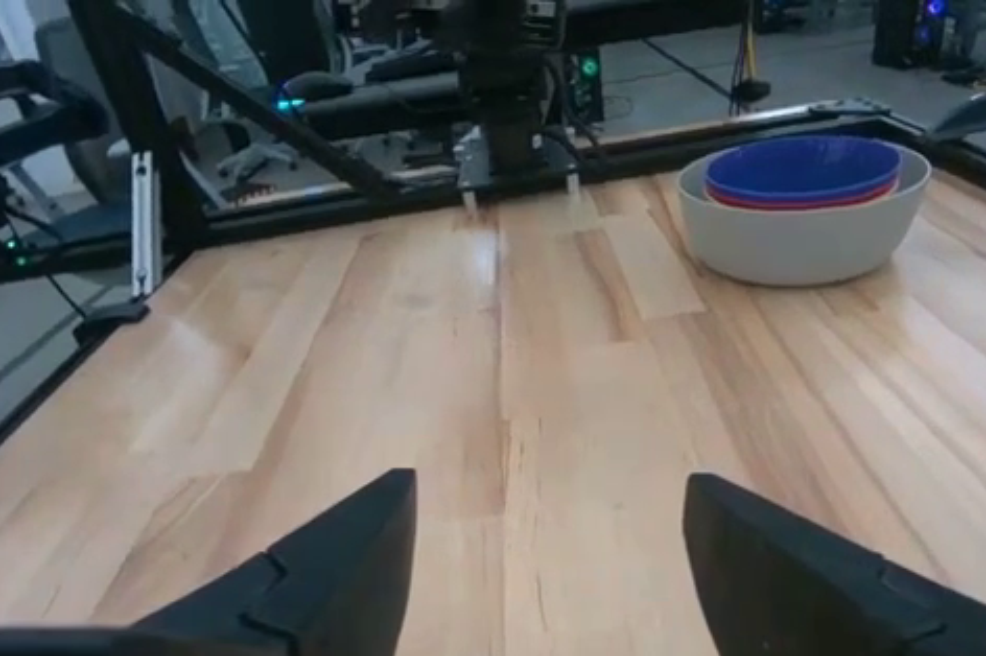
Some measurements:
If the end effector wanted to touch the red bowl located at (878, 191), how should it shift along each of its own axes? Measure in cm. A rough figure will do.
22 right, 2 up, 33 forward

Sideways adjustment for the grey bowl located at (813, 247)? Measure in cm. A rough figure will do.
18 right

Along the approach axis only, how far from the fingertips to the grey bowl located at (813, 247)? Measure in cm. A rough figure will do. Number only.
33

